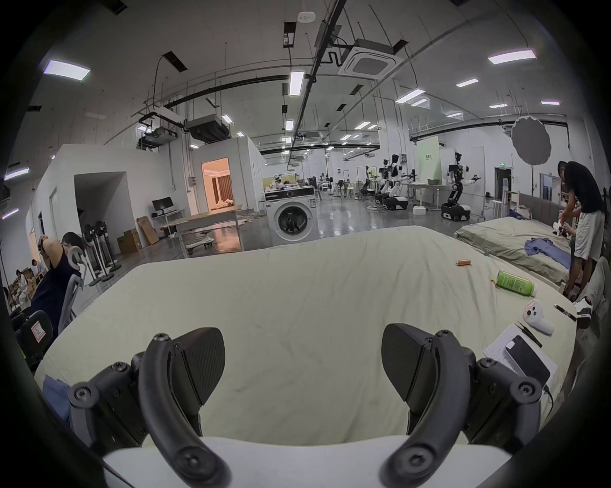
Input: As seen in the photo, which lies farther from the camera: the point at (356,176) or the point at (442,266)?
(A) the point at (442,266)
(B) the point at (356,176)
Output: B
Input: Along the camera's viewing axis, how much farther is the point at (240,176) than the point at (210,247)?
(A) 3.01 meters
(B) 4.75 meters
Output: A
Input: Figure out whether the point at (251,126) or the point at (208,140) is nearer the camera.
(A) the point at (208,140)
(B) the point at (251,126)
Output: A
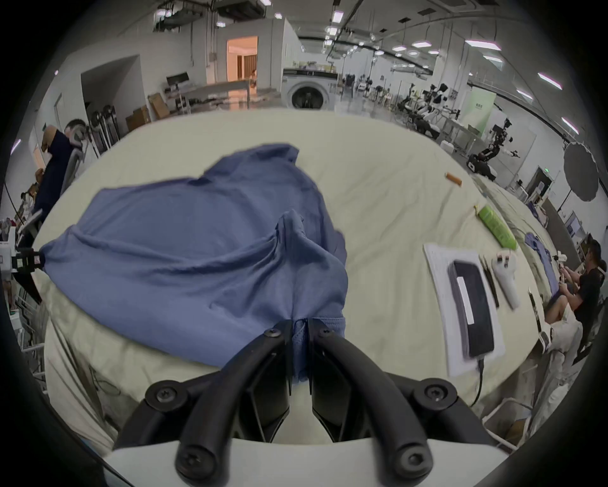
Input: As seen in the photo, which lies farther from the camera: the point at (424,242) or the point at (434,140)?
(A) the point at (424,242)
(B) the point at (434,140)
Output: B
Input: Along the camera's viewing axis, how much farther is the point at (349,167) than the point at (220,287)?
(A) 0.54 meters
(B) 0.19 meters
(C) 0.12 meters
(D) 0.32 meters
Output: B
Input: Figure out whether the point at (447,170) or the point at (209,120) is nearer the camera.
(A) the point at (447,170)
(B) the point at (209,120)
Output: A
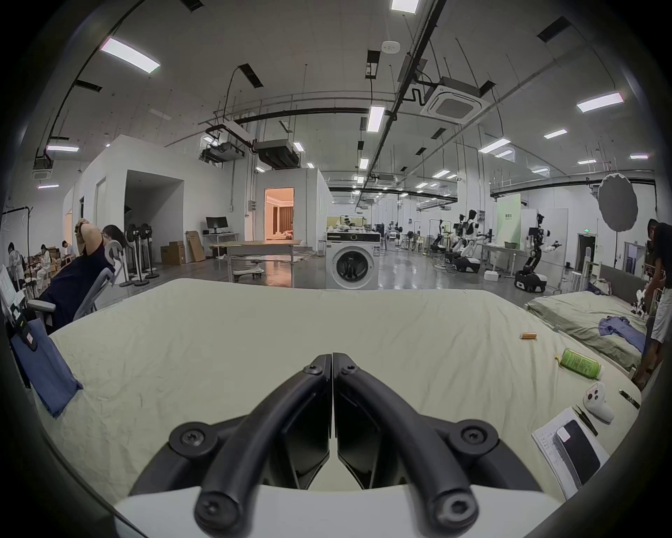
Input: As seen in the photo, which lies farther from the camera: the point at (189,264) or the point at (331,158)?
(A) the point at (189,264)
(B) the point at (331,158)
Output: B
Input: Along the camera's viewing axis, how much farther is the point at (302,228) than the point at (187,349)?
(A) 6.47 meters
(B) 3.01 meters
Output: A
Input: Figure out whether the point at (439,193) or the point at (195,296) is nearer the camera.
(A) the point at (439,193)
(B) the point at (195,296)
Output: B
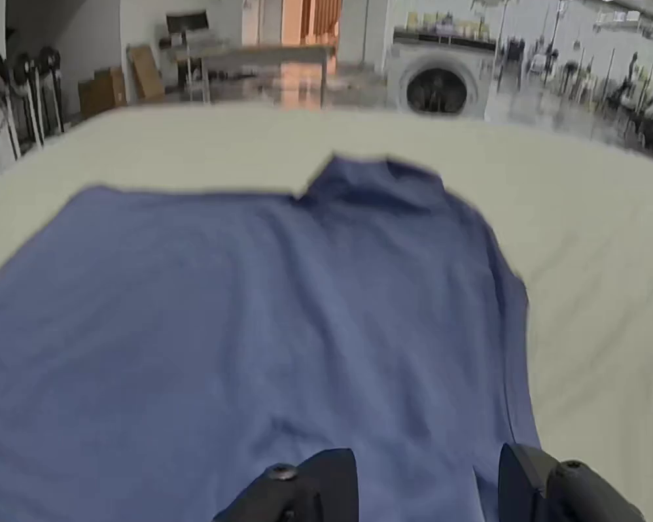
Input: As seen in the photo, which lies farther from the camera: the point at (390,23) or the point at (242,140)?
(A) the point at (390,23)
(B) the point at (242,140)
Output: A
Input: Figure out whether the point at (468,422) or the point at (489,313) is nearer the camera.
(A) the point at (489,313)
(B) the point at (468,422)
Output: B
